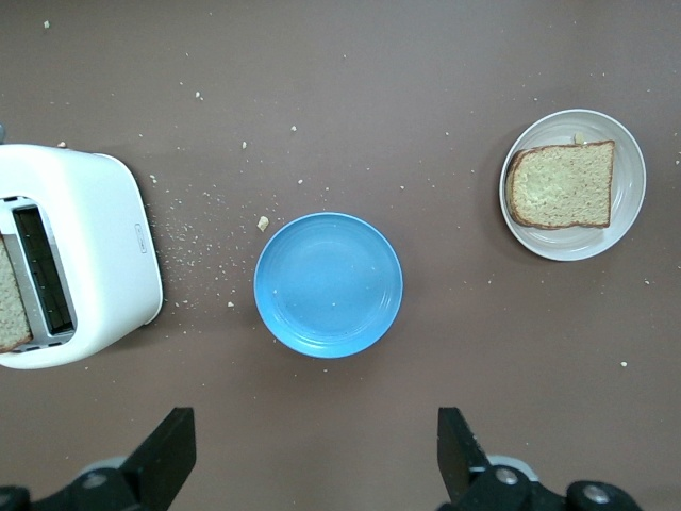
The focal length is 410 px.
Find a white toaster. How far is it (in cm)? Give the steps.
Position in the image: (75, 228)
Endpoints: (81, 152), (81, 358)
Span in pixels = 358 - 152 = 206 px
Physical span ≈ 22.0 cm
Distance = focal length · physical span / span in pixels = 410 · 22.0 / 206 = 43.8 cm
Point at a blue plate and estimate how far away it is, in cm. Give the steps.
Position in the image: (327, 282)
Endpoints: (254, 285), (402, 285)
Span in pixels = 402 - 254 = 148 px
Physical span ≈ 19.8 cm
Distance = focal length · physical span / span in pixels = 410 · 19.8 / 148 = 54.9 cm
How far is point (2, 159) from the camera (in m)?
0.381
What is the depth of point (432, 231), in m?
0.568
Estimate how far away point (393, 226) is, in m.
0.565
